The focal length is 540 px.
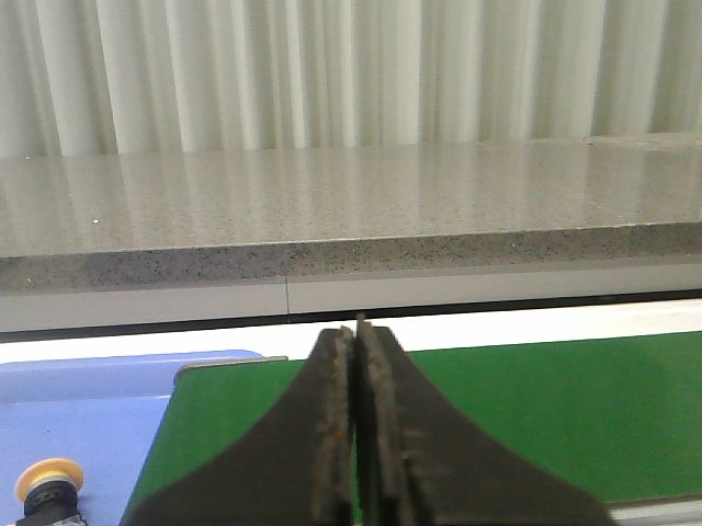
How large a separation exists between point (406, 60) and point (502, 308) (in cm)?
59.3

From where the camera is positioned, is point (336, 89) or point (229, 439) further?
point (336, 89)

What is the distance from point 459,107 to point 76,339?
78.6 centimetres

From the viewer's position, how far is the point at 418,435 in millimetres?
75

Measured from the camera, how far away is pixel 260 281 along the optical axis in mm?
575

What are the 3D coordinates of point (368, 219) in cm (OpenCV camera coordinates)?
(1.9, -2.2, 62.5)

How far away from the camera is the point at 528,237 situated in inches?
22.57

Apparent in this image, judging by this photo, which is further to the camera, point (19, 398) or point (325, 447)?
point (19, 398)

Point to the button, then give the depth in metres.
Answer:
(49, 480), 0.335 metres

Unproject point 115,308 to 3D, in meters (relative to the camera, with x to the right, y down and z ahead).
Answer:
(-0.250, 0.074, 0.573)

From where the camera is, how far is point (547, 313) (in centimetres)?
58.3

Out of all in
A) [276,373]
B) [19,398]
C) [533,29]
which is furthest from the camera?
[533,29]

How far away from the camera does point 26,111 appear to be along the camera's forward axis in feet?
3.40

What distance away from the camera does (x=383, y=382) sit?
0.09 meters

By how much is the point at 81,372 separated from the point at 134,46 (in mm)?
748

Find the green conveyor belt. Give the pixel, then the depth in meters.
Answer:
(548, 407), 0.332 meters

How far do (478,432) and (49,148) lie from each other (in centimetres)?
118.7

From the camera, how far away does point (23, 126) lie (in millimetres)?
1042

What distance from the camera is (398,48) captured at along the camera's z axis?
3.341 ft
